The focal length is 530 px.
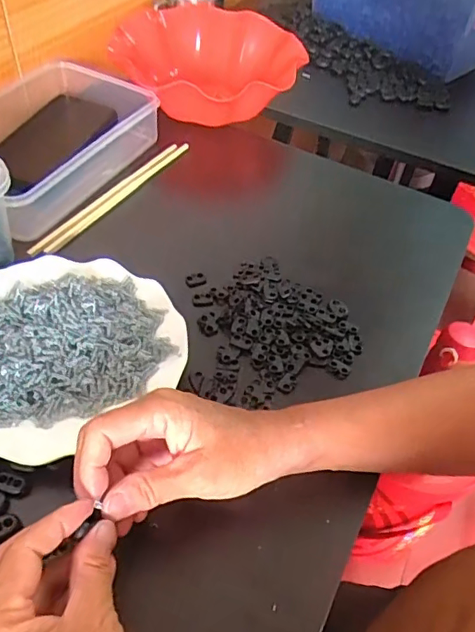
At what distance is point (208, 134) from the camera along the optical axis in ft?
2.24

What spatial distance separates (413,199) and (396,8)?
0.36 meters

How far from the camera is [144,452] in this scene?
0.33 metres

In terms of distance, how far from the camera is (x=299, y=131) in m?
0.73

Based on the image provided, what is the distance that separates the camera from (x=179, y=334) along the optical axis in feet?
1.37

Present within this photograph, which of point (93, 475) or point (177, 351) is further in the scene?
point (177, 351)

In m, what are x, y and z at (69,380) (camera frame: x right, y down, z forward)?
(-0.121, 0.047, 0.387)

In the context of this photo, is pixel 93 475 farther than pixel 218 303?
No

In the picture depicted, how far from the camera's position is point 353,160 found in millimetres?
723

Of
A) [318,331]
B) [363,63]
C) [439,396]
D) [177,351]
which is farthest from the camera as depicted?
[363,63]

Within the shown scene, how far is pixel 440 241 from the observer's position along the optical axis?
571mm

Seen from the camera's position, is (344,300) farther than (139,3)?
No

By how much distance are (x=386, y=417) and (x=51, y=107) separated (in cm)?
58.4

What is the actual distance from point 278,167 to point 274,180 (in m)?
0.01

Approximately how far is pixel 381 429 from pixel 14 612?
0.22 m

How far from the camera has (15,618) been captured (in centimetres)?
22.1

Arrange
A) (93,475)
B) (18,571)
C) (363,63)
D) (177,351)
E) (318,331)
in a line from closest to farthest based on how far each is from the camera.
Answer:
(18,571) → (93,475) → (177,351) → (318,331) → (363,63)

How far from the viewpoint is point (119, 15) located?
2.366 ft

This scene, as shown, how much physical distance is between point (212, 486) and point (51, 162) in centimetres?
59.4

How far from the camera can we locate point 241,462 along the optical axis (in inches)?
11.93

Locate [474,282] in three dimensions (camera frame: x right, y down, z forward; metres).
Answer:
(0.619, -0.085, 1.394)

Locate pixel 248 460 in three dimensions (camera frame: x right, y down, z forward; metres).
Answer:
(0.007, 0.085, 0.305)

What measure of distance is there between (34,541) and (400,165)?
0.60 meters
